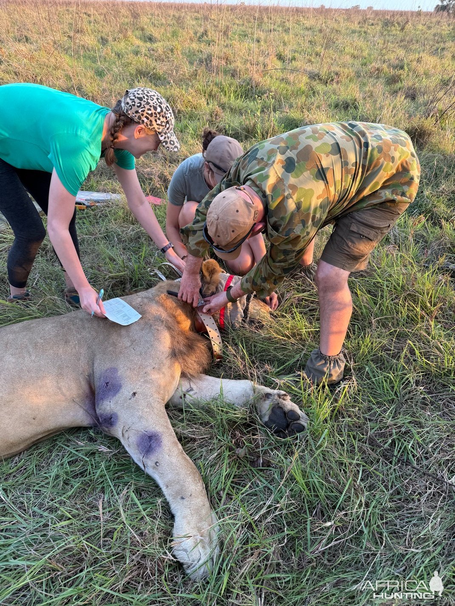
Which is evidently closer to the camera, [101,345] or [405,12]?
[101,345]

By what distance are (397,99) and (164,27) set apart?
902 centimetres

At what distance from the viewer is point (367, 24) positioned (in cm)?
1440

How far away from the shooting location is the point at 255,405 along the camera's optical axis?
2727 millimetres

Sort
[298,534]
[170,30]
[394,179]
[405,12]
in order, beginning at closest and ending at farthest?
[298,534]
[394,179]
[170,30]
[405,12]

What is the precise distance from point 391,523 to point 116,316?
2.08 m

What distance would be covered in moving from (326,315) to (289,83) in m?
6.89

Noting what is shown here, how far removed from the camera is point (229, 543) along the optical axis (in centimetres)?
205

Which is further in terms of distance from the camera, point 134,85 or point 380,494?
point 134,85

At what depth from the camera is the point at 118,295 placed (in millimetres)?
3854

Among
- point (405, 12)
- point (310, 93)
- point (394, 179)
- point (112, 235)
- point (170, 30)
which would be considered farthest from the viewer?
point (405, 12)

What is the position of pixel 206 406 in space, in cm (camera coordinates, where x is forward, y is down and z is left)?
(278, 72, 15)

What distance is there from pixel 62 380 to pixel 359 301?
93.8 inches

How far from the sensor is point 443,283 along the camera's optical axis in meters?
3.52

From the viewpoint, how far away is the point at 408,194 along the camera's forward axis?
2666 mm

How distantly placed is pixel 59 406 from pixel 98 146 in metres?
1.75

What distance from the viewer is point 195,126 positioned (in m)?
6.29

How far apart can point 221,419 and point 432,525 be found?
1.30 m

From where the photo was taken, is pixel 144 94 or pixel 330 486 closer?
pixel 330 486

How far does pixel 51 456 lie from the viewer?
258 centimetres

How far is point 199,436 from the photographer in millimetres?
2564

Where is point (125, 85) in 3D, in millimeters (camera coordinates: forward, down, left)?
(7703, -4201, 1963)

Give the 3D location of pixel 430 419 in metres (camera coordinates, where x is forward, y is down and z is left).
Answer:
(2.58, 0.75, -1.31)
